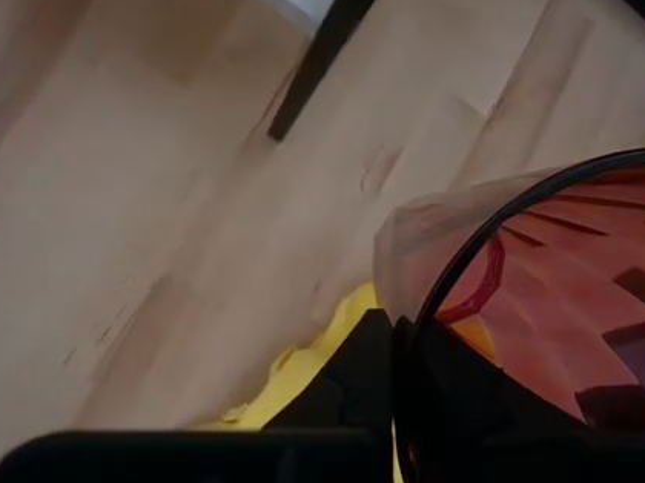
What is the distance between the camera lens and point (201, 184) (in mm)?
315

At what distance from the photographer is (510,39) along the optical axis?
0.384m

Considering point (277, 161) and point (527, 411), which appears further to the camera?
point (277, 161)

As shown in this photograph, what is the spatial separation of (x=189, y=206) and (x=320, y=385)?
26.0cm

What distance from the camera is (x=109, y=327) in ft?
0.977

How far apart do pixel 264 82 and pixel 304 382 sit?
193mm

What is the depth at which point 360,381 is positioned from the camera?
71 mm

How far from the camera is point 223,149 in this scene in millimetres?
320

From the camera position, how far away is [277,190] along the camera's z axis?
1.077ft

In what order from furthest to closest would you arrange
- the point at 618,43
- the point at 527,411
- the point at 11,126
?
the point at 618,43 > the point at 11,126 > the point at 527,411

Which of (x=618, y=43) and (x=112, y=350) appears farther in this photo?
(x=618, y=43)

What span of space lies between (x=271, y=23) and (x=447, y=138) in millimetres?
147

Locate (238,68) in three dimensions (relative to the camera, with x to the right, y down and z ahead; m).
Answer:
(-0.053, -0.112, 0.325)

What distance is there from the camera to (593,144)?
0.404m

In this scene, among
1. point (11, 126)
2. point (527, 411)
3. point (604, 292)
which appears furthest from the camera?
point (11, 126)

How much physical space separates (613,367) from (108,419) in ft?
0.898

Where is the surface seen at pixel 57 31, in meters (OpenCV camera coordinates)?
(-0.153, -0.122, 0.297)

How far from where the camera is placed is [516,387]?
67 mm

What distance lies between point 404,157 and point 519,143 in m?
0.102

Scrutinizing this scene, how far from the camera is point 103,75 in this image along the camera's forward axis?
0.992 ft

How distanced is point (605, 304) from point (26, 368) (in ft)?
0.959

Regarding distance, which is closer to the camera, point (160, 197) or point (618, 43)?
point (160, 197)

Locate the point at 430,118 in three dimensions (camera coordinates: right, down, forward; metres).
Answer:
(0.079, -0.090, 0.362)
